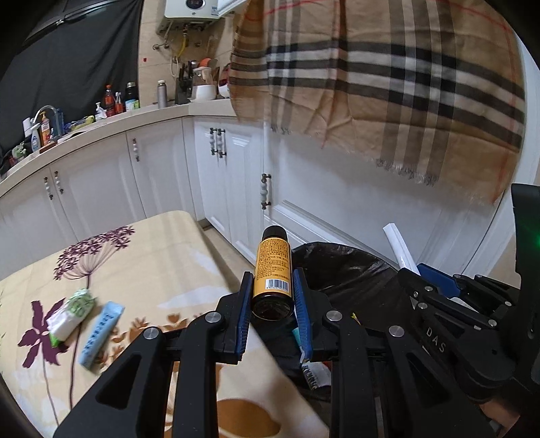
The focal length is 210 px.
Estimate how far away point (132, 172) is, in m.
0.817
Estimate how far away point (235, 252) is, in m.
1.078
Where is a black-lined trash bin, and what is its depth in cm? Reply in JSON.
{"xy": [341, 270], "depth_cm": 37.3}
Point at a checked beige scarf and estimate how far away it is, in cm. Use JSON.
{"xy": [388, 84], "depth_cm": 21.3}
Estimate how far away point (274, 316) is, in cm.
10.6
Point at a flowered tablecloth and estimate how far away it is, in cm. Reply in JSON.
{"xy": [151, 256], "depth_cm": 22.9}
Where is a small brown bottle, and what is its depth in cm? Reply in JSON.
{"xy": [273, 266], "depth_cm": 11.6}
